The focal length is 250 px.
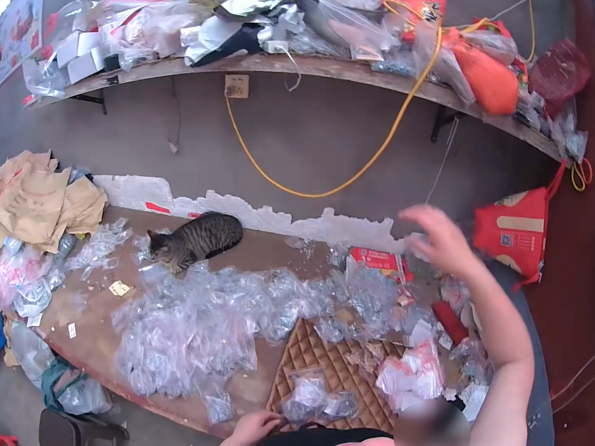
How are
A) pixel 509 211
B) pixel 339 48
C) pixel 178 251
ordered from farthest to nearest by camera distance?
pixel 178 251 > pixel 509 211 > pixel 339 48

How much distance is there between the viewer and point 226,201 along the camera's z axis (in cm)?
110.3

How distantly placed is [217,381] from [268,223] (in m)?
0.719

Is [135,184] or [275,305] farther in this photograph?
[135,184]

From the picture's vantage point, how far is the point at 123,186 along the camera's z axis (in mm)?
1140

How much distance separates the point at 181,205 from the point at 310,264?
700mm

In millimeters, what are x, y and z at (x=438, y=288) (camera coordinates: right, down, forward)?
(629, 287, 970)

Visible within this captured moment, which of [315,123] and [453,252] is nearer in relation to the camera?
[453,252]

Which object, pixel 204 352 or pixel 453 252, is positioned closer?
pixel 453 252

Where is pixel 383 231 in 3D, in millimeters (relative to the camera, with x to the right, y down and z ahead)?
(383, 37, 1071)

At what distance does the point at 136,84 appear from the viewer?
782mm

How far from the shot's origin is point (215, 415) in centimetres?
54.9

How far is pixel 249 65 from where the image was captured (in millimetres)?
487

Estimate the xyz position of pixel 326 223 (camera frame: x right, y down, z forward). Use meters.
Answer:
(0.127, 0.003, 1.111)

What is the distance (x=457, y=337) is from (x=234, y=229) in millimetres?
1045

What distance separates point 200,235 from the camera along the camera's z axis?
3.223 feet

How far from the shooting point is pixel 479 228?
73.5 centimetres

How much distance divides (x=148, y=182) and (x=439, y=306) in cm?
147.2

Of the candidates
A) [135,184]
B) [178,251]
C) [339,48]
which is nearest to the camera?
[339,48]

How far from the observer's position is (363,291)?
93.7 centimetres

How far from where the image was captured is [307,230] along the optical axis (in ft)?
3.769

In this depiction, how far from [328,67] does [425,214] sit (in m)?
0.362

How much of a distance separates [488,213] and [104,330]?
1468 millimetres
